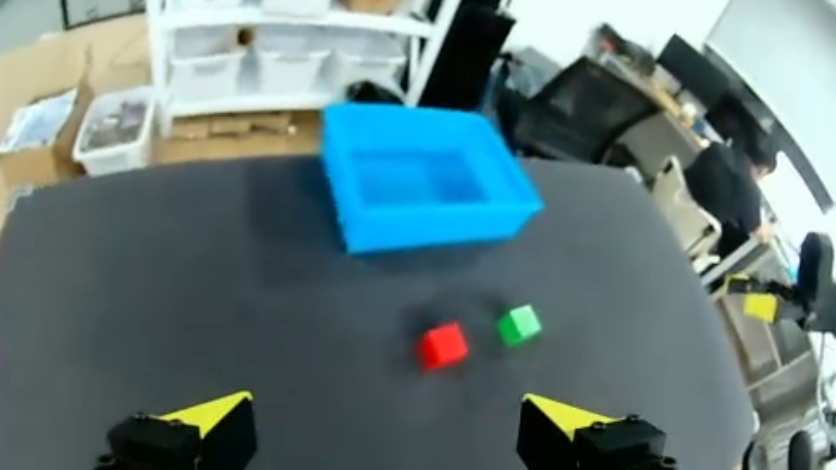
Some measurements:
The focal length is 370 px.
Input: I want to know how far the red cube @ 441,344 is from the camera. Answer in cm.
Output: 31 centimetres
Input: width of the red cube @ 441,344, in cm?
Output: 5 centimetres
